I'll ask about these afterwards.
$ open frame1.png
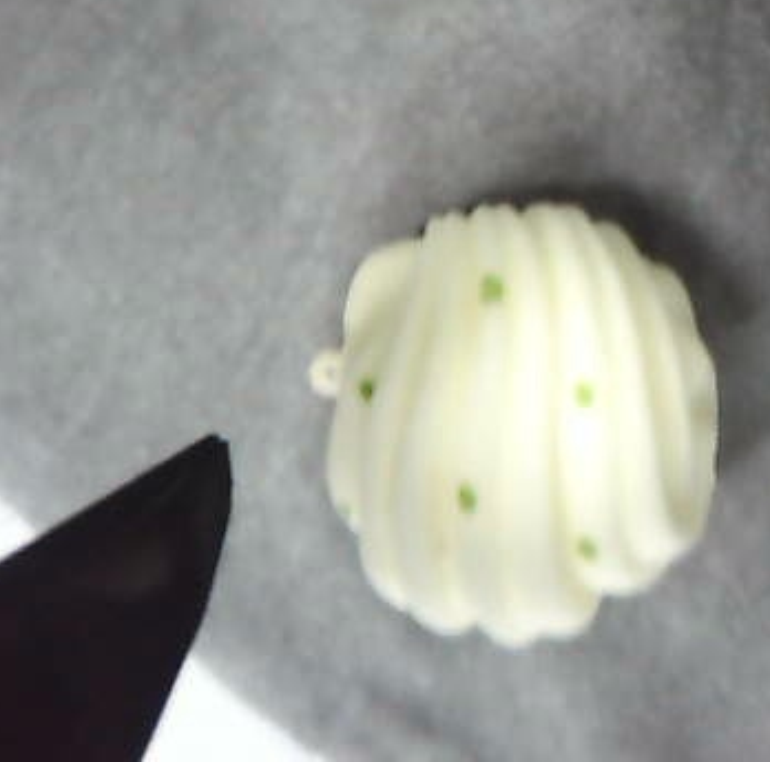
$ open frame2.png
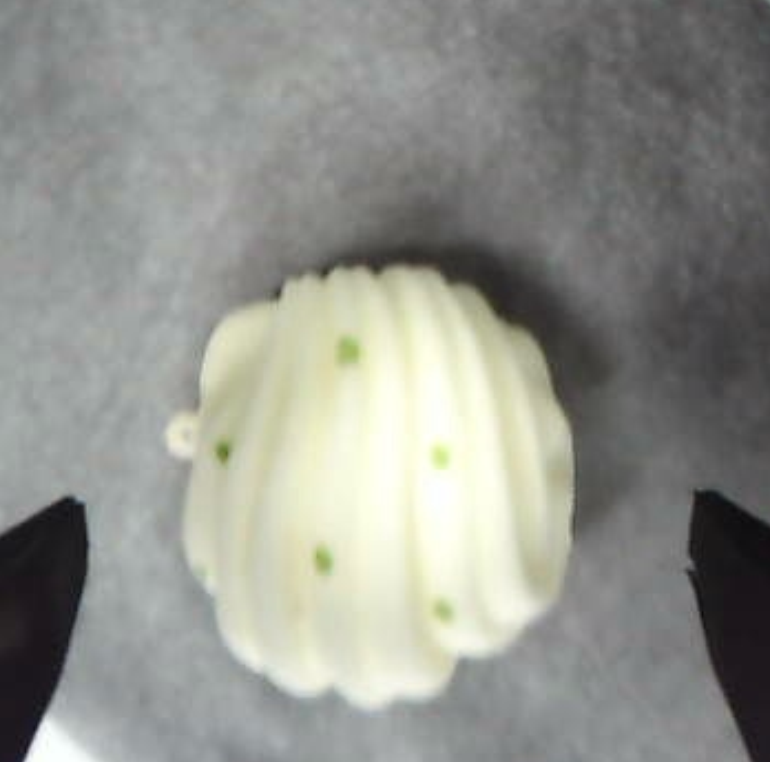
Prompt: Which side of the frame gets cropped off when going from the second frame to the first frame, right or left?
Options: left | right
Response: right

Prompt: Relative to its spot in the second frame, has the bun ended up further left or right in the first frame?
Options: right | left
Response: right

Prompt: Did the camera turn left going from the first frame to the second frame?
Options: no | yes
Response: no

